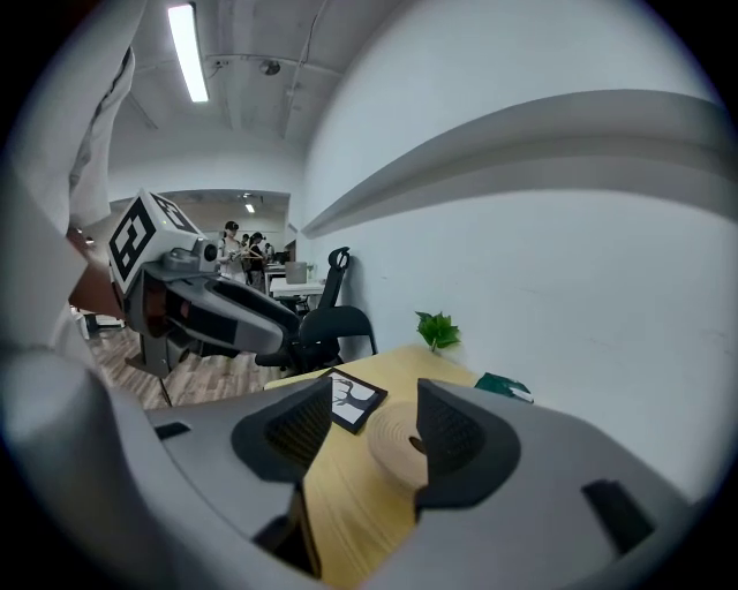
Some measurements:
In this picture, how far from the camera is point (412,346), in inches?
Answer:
around 29.4 in
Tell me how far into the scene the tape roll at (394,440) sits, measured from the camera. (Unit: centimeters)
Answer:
around 25.2 cm
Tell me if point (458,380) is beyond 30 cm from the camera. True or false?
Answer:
true
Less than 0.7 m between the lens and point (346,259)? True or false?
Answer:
false
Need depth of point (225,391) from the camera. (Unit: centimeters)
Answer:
around 108.8 cm
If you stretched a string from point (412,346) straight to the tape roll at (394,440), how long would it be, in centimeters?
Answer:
around 51.4 cm
